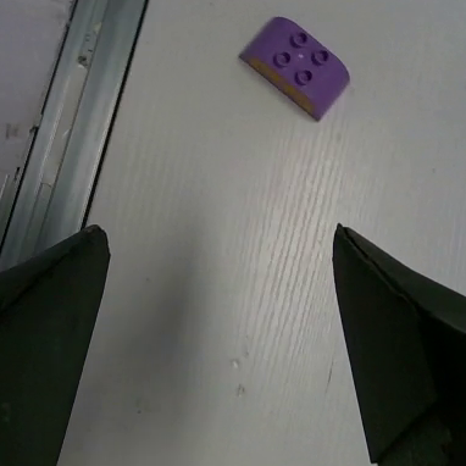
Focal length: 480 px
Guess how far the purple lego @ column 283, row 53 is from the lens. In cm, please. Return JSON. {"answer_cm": 28.3}
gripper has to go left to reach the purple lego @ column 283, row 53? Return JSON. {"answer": false}
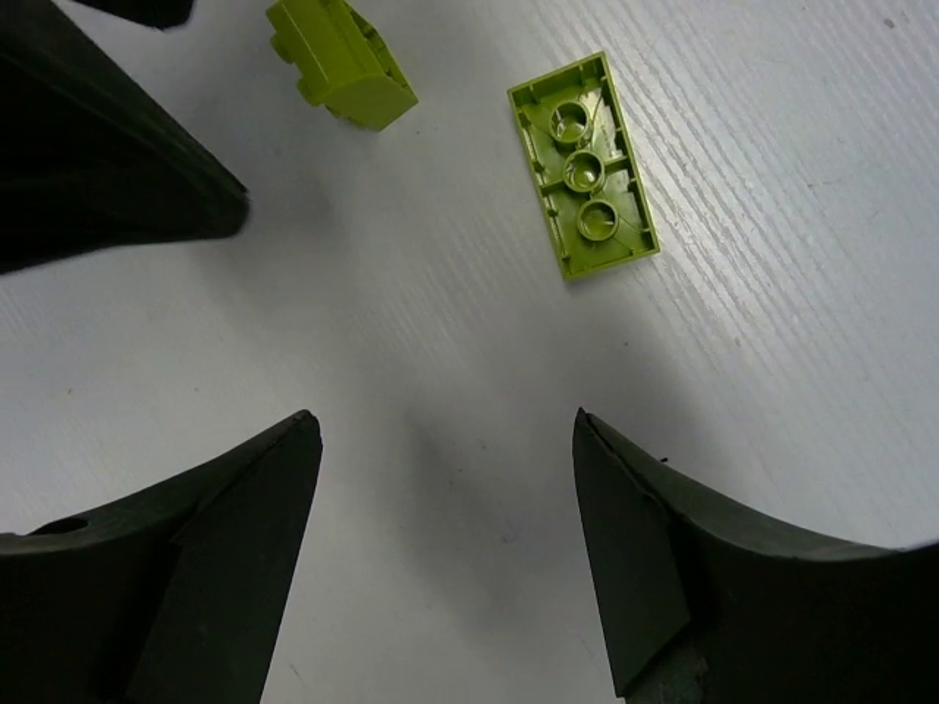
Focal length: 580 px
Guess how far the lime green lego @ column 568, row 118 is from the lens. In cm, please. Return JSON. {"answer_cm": 18.8}
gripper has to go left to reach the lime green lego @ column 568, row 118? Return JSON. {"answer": false}
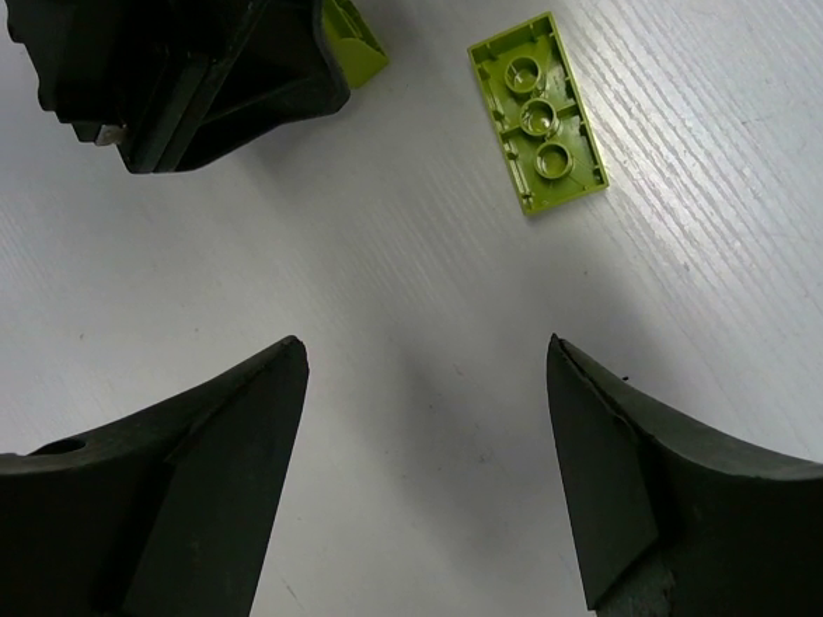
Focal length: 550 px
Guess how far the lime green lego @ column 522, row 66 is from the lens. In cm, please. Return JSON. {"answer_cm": 19.7}
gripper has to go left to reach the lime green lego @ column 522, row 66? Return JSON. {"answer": false}
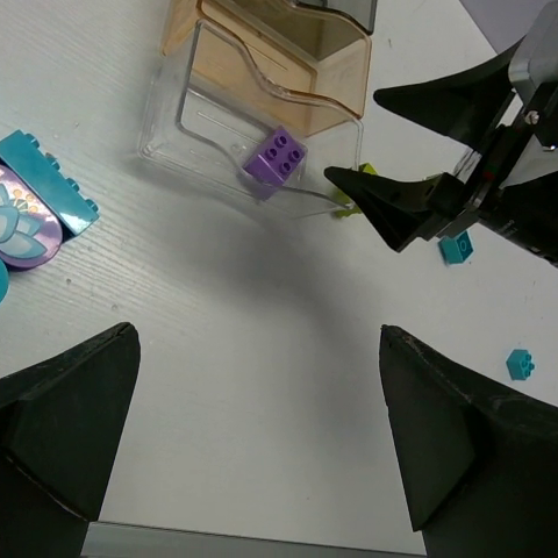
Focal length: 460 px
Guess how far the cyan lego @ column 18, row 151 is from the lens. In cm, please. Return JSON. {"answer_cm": 25.1}
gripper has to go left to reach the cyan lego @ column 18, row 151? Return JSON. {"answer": true}
